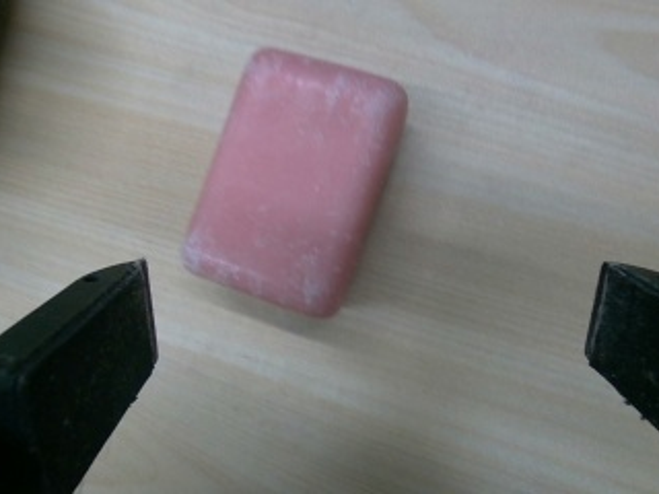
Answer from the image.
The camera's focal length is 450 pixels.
hey which is further back, point (643, 283) or point (484, 392)
1. point (643, 283)
2. point (484, 392)
2

Estimate the camera's range to point (414, 186).
1. 7 cm
2. 16 cm
3. 75 cm
4. 34 cm
2

Point (48, 451) is how far from the camera?
1. 6 cm
2. 4 cm
3. 10 cm
4. 2 cm
1

How far from the camera would you say point (400, 270) is?
1. 16 cm
2. 23 cm
3. 11 cm
1

In this picture, how far from the camera is point (311, 278)?
1. 27 cm
2. 6 cm
3. 3 cm
4. 13 cm
4

please estimate depth for point (460, 287)
1. 109 cm
2. 15 cm
3. 29 cm
4. 57 cm
2

